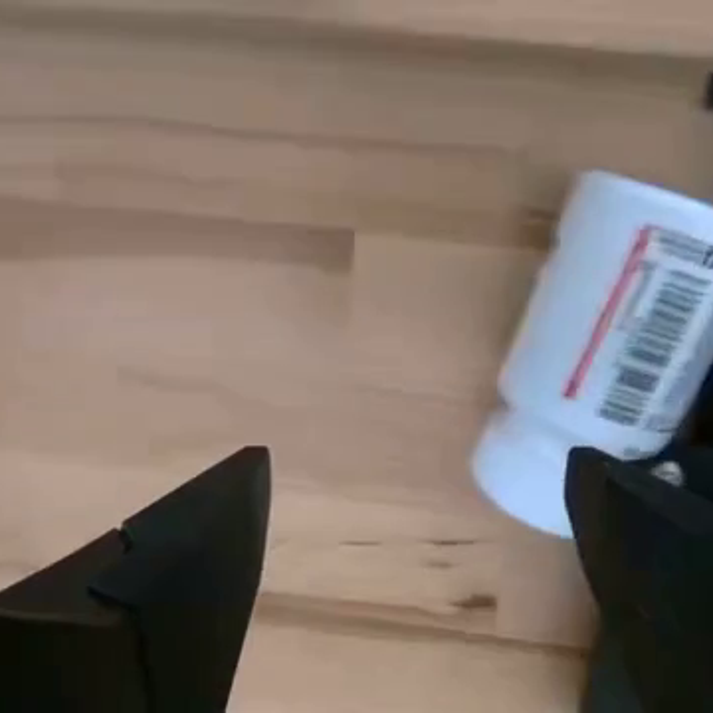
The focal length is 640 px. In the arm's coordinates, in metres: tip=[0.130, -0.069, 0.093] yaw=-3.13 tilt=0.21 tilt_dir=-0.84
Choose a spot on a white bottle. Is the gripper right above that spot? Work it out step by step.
White bottle: pixel (658, 258)
Where the gripper would land: (442, 352)
Gap right in the image ~ 0.050 m
Gap up in the image ~ 0.033 m
Image right, in the arm's axes = (cos(yaw), sin(yaw)) = (cos(-3.13), sin(-3.13)) = (-1.000, -0.012)
Image up, in the arm's axes = (-sin(yaw), cos(yaw)) = (0.012, -1.000)
Move = gap right * image right + gap up * image up = 0.050 * (-1.000, -0.012) + 0.033 * (0.012, -1.000) = (-0.050, -0.034) m
Target = tip + move = (0.130, -0.069) + (-0.050, -0.034) = (0.080, -0.103) m
Distance to move = sqrt((-0.050)**2 + (-0.034)**2) = 0.060 m
Lined up (within 0.02 m)? 0.060 >= 0.02, so no
